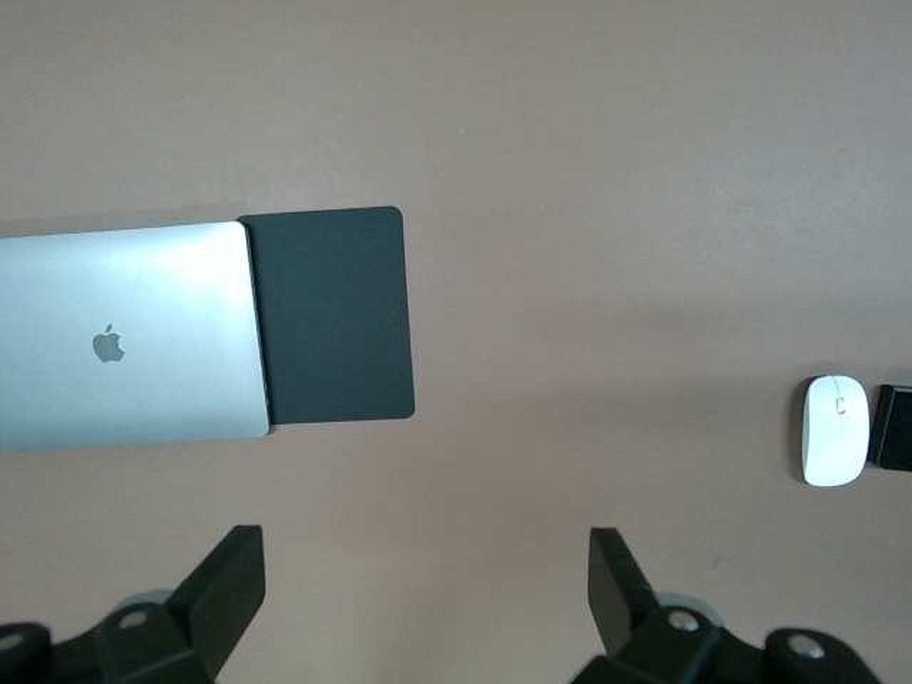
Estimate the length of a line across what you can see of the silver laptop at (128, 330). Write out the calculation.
Physical size ≈ 21.0 cm
Edge pixels: (123, 231), (135, 443)
Apparent size = √((135 − 123)² + (443 − 231)²) = 212 px
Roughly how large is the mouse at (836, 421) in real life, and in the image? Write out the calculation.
Physical size ≈ 10.9 cm
Edge pixels: (836, 376), (836, 485)
Apparent size = 485 − 376 = 109 px
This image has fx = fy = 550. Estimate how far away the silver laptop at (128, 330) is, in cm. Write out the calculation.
Distance from the camera = focal length × physical size / apparent size = 550 × 21.0 / 212 = 54.5 cm
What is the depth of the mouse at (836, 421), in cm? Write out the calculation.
Distance from the camera = focal length × physical size / apparent size = 550 × 10.9 / 109 = 55.0 cm
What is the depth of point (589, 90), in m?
0.509
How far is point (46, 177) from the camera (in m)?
0.527
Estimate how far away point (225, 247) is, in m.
0.521
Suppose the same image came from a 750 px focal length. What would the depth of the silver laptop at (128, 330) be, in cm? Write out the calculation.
Distance from the camera = focal length × physical size / apparent size = 750 × 21.0 / 212 = 74.3 cm
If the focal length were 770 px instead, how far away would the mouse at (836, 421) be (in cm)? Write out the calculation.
Distance from the camera = focal length × physical size / apparent size = 770 × 10.9 / 109 = 77.0 cm
